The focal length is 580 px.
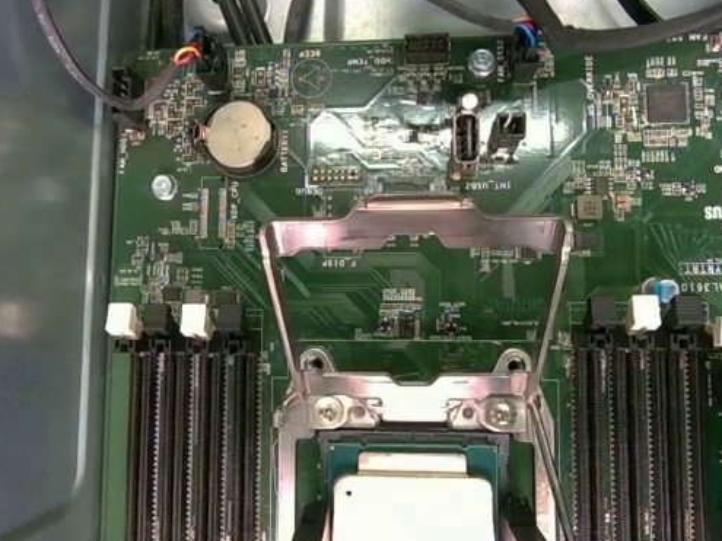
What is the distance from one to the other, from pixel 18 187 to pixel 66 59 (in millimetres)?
35

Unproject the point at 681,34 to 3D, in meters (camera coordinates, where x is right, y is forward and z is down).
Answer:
(0.090, 0.161, -0.066)

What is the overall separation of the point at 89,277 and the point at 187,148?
48mm

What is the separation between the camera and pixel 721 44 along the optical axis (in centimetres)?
16.3

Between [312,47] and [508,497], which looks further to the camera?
[312,47]

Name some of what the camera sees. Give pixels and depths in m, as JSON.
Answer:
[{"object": "green board", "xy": [719, 139], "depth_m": 0.160}, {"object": "chip", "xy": [413, 534], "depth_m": 0.144}]

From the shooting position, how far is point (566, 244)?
16.0cm

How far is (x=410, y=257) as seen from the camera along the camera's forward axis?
16.5 cm

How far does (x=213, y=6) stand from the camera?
0.195 meters

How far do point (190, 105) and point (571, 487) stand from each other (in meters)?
0.155

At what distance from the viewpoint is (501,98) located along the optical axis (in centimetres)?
16.8

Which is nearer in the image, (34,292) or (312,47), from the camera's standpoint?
(34,292)

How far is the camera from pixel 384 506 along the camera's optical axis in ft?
0.481

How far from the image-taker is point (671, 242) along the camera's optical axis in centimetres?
15.9

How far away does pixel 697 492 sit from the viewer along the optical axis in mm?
147

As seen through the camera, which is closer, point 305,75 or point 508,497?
point 508,497

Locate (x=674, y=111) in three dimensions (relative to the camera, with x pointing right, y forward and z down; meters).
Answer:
(0.089, 0.162, -0.045)

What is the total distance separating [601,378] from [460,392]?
38 millimetres
